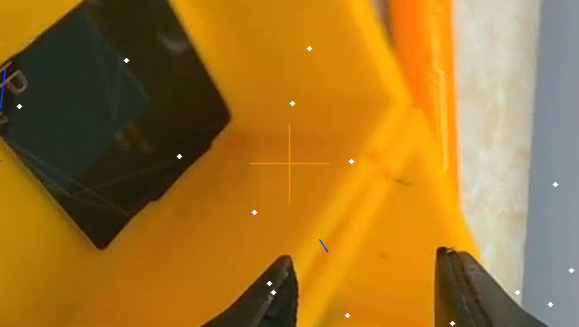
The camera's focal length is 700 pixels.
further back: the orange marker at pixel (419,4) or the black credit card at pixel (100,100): the orange marker
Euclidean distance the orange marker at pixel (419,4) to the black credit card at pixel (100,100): 18.7 centimetres
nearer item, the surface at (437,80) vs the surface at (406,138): the surface at (406,138)
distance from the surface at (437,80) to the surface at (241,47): 13.6 centimetres
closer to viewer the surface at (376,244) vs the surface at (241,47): the surface at (241,47)
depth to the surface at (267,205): 24.9 centimetres
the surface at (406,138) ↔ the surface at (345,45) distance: 4.3 centimetres
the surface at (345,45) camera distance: 25.1 centimetres
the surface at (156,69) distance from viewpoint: 26.7 centimetres
